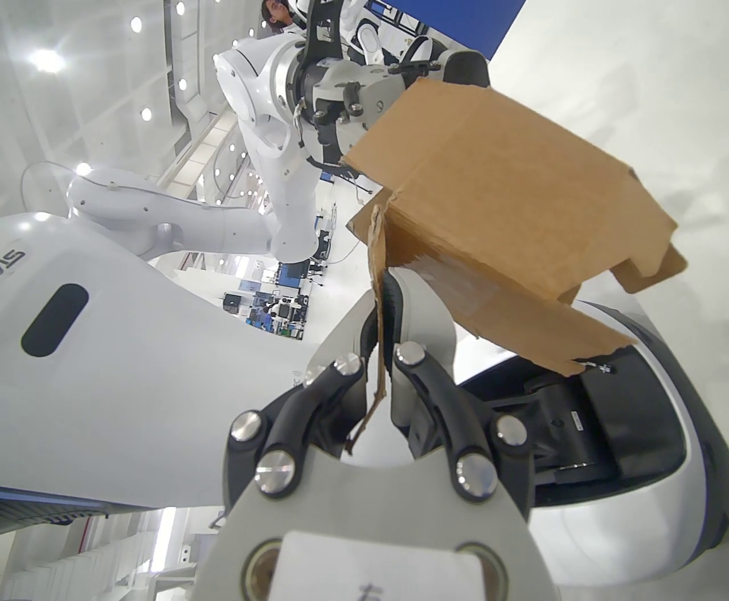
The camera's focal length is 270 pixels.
I want to know how far the spot at pixel x=274, y=123 is from the camera.
A) 0.647 m
B) 0.310 m
C) 0.148 m

B)

I want to know how far the spot at pixel x=83, y=243 is from the camera.
A) 0.239 m
B) 0.135 m
C) 0.749 m
D) 0.423 m

A)

I want to know how far the spot at pixel x=654, y=317 is from the camera.
A) 0.221 m
B) 0.377 m
C) 0.129 m

A)

I want to know how far the spot at pixel x=121, y=33 is from the camera.
A) 7.545 m
B) 4.905 m
C) 3.188 m

C)

I want to know how far the spot at pixel x=156, y=545 is from the camera.
A) 6.727 m
B) 4.083 m
C) 2.478 m
D) 11.082 m

B)

